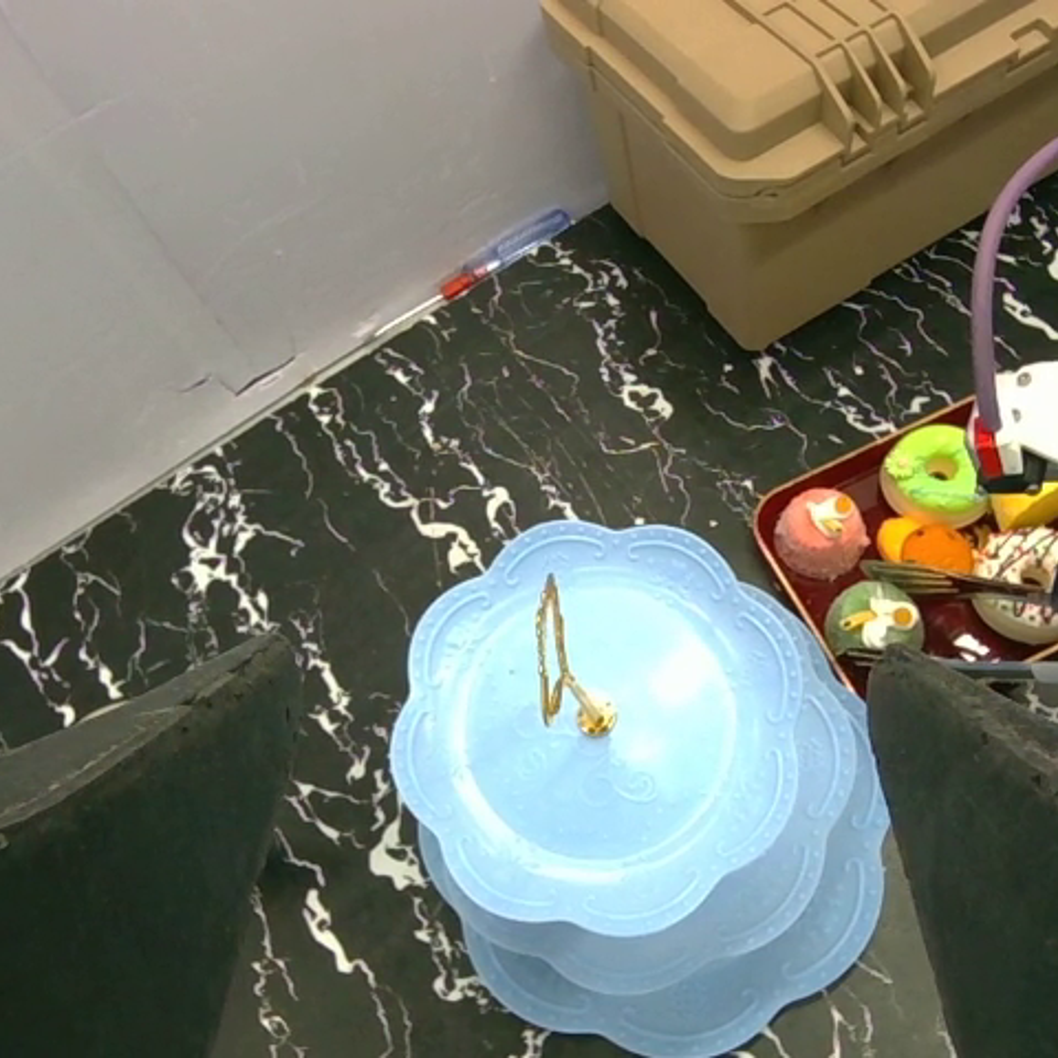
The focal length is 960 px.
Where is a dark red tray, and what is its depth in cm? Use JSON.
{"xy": [849, 474], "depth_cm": 62.3}
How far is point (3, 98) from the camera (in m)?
0.516
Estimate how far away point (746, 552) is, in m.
0.612
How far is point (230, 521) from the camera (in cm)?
68.6
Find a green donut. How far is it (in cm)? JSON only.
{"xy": [926, 472], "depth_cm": 59.2}
